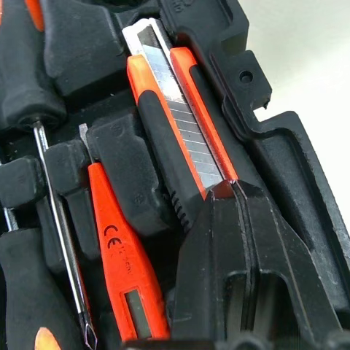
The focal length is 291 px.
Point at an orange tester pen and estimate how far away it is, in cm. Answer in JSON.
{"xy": [119, 269], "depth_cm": 9.6}
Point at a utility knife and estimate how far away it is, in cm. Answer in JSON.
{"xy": [172, 124], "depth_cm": 10.6}
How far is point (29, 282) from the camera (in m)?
0.100
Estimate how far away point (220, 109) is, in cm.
11.0
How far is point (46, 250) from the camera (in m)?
0.103
